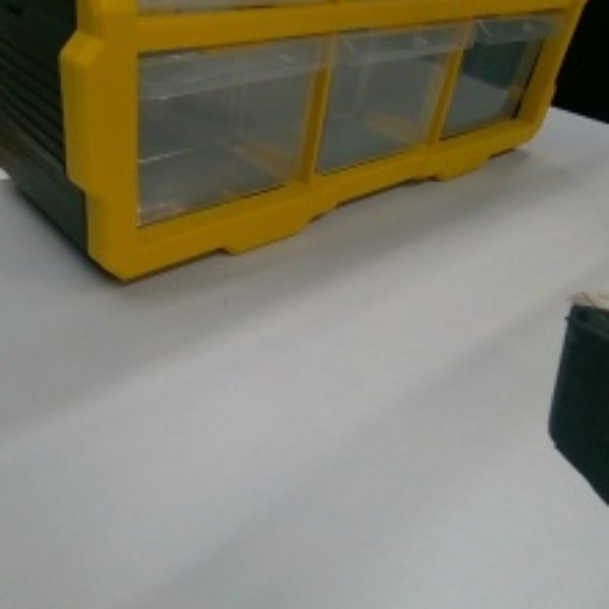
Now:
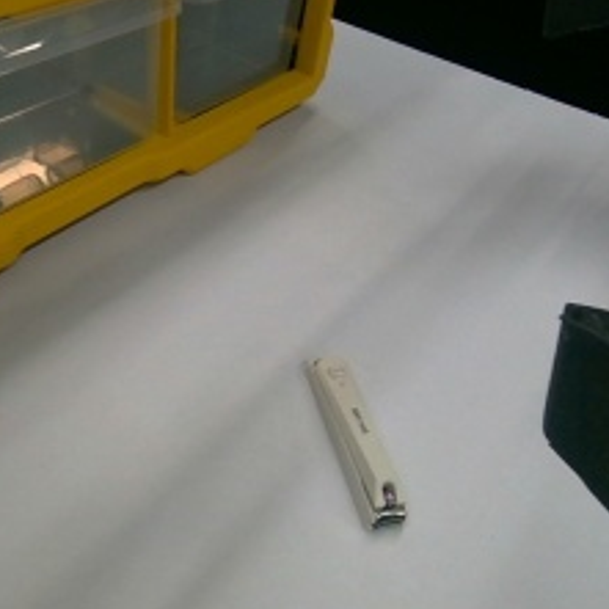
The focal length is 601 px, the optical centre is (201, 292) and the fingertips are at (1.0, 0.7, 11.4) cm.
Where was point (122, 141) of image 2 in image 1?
[399, 146]
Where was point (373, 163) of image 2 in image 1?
[587, 192]
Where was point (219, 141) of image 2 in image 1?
[463, 160]
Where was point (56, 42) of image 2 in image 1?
[407, 49]
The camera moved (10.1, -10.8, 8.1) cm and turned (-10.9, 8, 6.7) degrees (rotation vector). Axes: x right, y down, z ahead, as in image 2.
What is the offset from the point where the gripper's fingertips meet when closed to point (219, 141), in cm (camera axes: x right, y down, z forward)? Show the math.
Same point in image 1: (463, 160)
Lens distortion: small
With the camera's turn undone = (463, 160) rotated by (10.9, -8, -6.7) degrees = (358, 17)
Shift in x = 358 - 219 = 139 px
Pixels from centre = 358 - 201 = 157 px
Depth = (focal length * move right - pixels from centre * move ahead) / shift = (601 * 10.1 - 157 * 8.1) / 139 = (6070.1 - 1271.7) / 139 = 4798.4 / 139 = 34.5 cm
Right of the camera = (x - centre x) * depth / focal length = (219 - 201) * 34.5 / 601 = 1.0 cm
Down from the camera = (y - centre y) * depth / focal length = (141 - 292) * 34.5 / 601 = -8.7 cm
From the fingertips = (right, down, depth) - fingertips = (1.0, -8.7, 34.5) - (1.0, 0.7, 11.4) = (0.0, -9.4, 23.1) cm
Would closing now pinch that exact spot? no
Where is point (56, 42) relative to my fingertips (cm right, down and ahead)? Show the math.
Same point in image 1: (407, 49)
Lens distortion: small
With the camera's turn undone = (407, 49) rotated by (10.9, -8, -6.7) degrees = (295, -105)
Shift in x = 295 - 56 = 239 px
Pixels from centre = 295 - 201 = 94 px
Depth = (focal length * move right - pixels from centre * move ahead) / shift = (601 * 10.1 - 94 * 8.1) / 239 = (6070.1 - 761.4) / 239 = 5308.7 / 239 = 22.2 cm
Right of the camera = (x - centre x) * depth / focal length = (56 - 201) * 22.2 / 601 = -5.4 cm
Down from the camera = (y - centre y) * depth / focal length = (42 - 292) * 22.2 / 601 = -9.2 cm
From the fingertips = (right, down, depth) - fingertips = (-5.4, -9.2, 22.2) - (1.0, 0.7, 11.4) = (-6.4, -9.9, 10.8) cm
Would closing now pinch that exact spot? no
